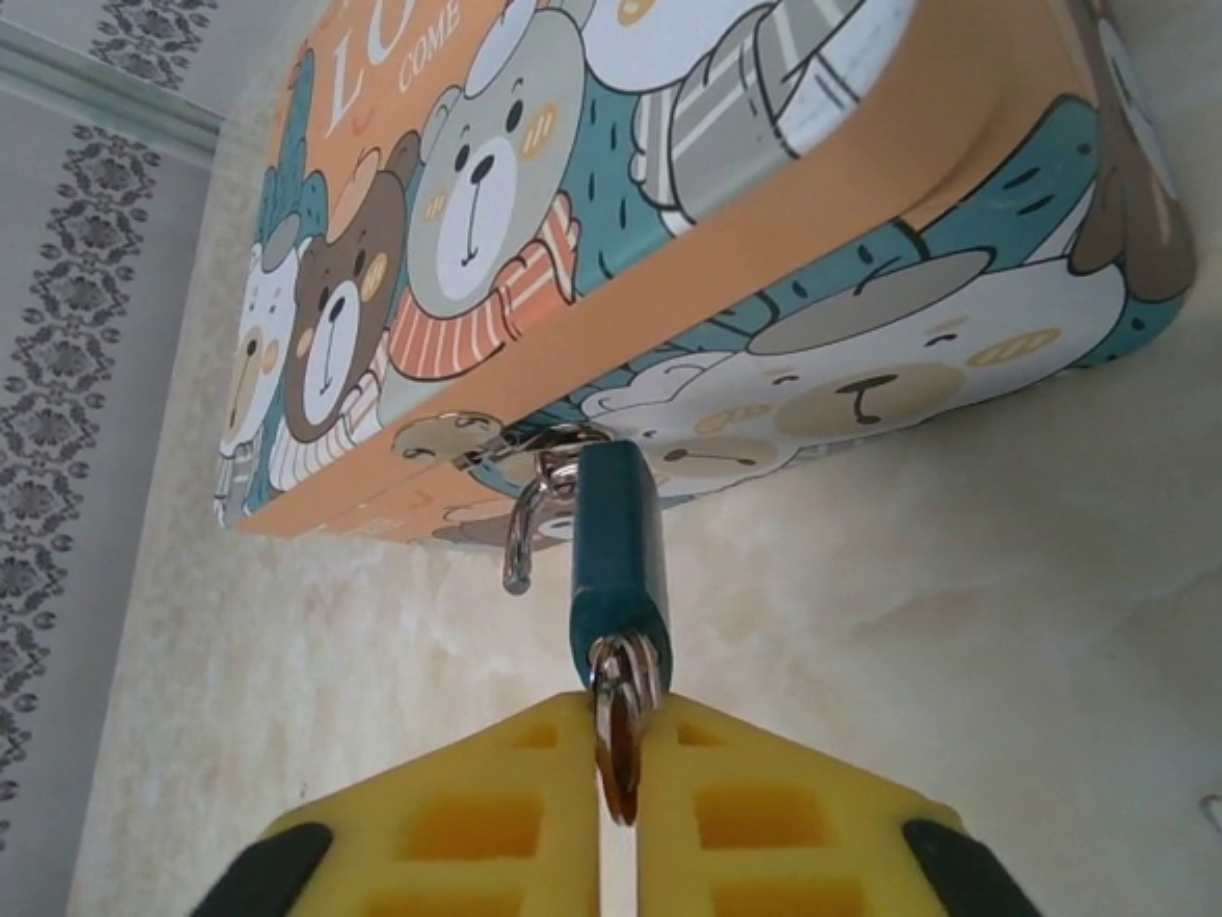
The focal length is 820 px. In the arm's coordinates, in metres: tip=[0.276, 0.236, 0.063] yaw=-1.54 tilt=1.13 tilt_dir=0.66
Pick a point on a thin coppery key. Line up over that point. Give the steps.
Thin coppery key: pixel (612, 768)
Going straight down, the gripper lands at: (891, 733)
Error right in the image ≈ 0.009 m (as if seen from straight overhead; perspective puts the point's pixel left of the landing spot)
Error up in the image ≈ -0.003 m
Image right, in the arm's axes = (cos(yaw), sin(yaw)) = (cos(-1.54), sin(-1.54)) = (0.031, -1.000)
Image up, in the arm's axes = (-sin(yaw), cos(yaw)) = (1.000, 0.031)
Move = error right × image right + error up × image up = 0.009 × (0.031, -1.000) + (-0.003) × (1.000, 0.031) = (-0.003, -0.009) m
Target = tip + move = (0.276, 0.236) + (-0.003, -0.009) = (0.273, 0.227) m
Distance to move = √((-0.003)² + (-0.009)²) = 0.009 m
Lined up before moving (within 0.02 m)? 0.009 < 0.02, so yes
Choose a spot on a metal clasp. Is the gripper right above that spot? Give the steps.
Metal clasp: pixel (493, 441)
Going straight down, the gripper lands at: (891, 733)
Error right in the image ≈ -0.025 m
Error up in the image ≈ 0.042 m
Image right, in the arm's axes = (cos(yaw), sin(yaw)) = (cos(-1.54), sin(-1.54)) = (0.031, -1.000)
Image up, in the arm's axes = (-sin(yaw), cos(yaw)) = (1.000, 0.031)
Move = error right × image right + error up × image up = -0.025 × (0.031, -1.000) + 0.042 × (1.000, 0.031) = (0.041, 0.026) m
Target = tip + move = (0.276, 0.236) + (0.041, 0.026) = (0.317, 0.262) m
Distance to move = √(0.041² + 0.026²) = 0.049 m
Lined up (within 0.02 m)? 0.049 ≥ 0.02, so no
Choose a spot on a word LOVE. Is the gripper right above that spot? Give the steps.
Word LOVE: pixel (368, 94)
Going straight down, the gripper lands at: (891, 733)
Error right in the image ≈ -0.049 m
Error up in the image ≈ 0.117 m
Image right, in the arm's axes = (cos(yaw), sin(yaw)) = (cos(-1.54), sin(-1.54)) = (0.031, -1.000)
Image up, in the arm's axes = (-sin(yaw), cos(yaw)) = (1.000, 0.031)
Move = error right × image right + error up × image up = -0.049 × (0.031, -1.000) + 0.117 × (1.000, 0.031) = (0.115, 0.053) m
Target = tip + move = (0.276, 0.236) + (0.115, 0.053) = (0.391, 0.289) m
Distance to move = √(0.115² + 0.053²) = 0.127 m
Lined up (within 0.02 m)? 0.127 ≥ 0.02, so no
